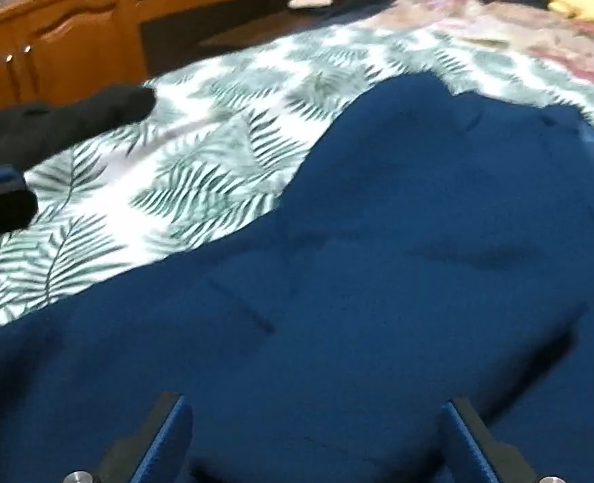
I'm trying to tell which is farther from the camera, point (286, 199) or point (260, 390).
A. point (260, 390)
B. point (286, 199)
B
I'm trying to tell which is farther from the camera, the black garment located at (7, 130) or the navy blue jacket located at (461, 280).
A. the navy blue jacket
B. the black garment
B
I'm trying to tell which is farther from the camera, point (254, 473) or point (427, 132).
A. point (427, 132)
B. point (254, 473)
A
